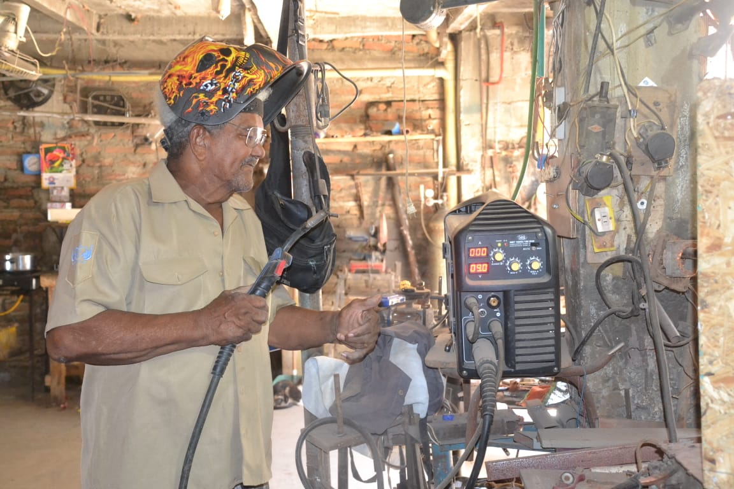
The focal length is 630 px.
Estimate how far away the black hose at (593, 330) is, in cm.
206.4
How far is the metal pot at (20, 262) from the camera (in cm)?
549.6
